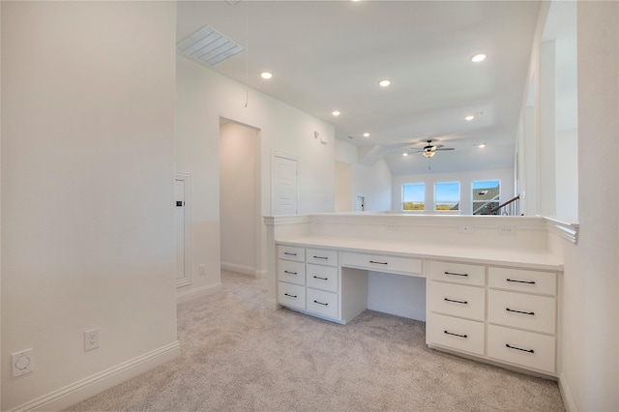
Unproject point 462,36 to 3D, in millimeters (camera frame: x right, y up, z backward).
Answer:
(1680, 1861, -3078)

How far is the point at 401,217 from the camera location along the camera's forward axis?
288 cm

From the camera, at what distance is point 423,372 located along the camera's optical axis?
1.90 metres

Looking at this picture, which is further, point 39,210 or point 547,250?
point 547,250

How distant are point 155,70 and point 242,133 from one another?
2.97 metres

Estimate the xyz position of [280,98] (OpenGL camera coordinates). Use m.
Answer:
(-0.51, 1.87, -4.87)

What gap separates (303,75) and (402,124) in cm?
339

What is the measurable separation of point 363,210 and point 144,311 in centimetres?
824

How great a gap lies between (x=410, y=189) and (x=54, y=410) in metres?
12.1

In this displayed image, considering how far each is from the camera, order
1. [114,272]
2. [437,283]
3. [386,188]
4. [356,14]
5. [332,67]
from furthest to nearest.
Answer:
[386,188], [332,67], [356,14], [437,283], [114,272]

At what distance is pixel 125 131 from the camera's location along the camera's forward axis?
1.86 metres

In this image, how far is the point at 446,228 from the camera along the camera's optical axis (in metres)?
2.63

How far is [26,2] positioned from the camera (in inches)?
57.9

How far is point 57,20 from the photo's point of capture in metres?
1.57

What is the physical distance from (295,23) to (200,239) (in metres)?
2.75

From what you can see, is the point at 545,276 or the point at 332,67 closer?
the point at 545,276

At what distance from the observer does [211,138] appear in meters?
3.82

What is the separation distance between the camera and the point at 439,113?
5.73m

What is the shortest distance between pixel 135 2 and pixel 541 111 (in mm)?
3534

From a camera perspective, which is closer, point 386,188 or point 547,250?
point 547,250

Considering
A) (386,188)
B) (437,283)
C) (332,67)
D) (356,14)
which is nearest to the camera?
(437,283)

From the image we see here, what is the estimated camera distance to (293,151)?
17.5 ft

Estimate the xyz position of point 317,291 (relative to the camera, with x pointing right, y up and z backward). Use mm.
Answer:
(81, -843, -2766)
